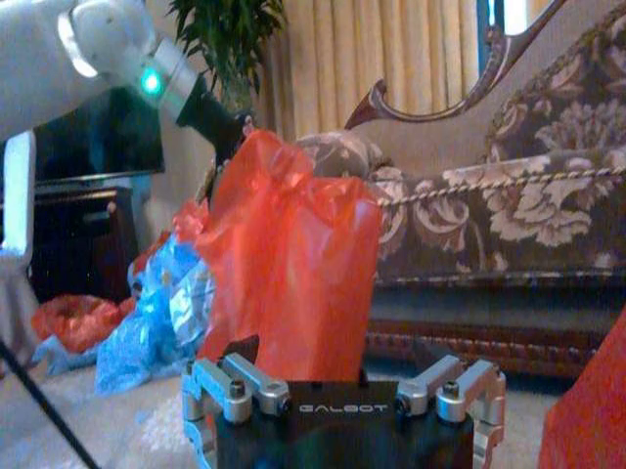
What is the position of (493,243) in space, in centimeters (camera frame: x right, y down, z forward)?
(41.0, 0.5, 73.3)

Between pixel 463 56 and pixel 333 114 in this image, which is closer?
pixel 463 56

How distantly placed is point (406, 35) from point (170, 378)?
2.146 metres

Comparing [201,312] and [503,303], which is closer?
[503,303]

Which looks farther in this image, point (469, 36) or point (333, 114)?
point (333, 114)

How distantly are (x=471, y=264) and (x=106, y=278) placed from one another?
2.169 meters

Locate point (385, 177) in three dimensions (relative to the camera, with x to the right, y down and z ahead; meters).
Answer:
(0.314, -0.216, 1.437)

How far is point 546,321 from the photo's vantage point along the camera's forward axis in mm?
778

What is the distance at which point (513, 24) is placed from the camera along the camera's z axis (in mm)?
1922

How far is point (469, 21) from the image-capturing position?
2.048 m

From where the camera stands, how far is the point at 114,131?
208.1 centimetres

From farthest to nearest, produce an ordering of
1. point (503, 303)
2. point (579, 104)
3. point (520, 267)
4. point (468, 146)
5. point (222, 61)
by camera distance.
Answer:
point (222, 61) → point (468, 146) → point (579, 104) → point (503, 303) → point (520, 267)

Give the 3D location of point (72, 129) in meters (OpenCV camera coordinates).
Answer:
(-1.488, -0.512, 1.928)

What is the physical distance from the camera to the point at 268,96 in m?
2.787

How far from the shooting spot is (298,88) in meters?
2.663

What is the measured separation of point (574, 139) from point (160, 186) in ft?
8.079

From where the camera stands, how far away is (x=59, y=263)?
188.7 cm

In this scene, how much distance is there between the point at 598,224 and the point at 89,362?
70.33 inches

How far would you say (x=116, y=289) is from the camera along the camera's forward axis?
208.9 cm

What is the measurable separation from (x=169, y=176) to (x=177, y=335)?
4.934ft

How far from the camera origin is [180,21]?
6.717 feet

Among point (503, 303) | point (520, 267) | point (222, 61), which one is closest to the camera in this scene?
point (520, 267)

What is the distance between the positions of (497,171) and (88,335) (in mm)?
1611
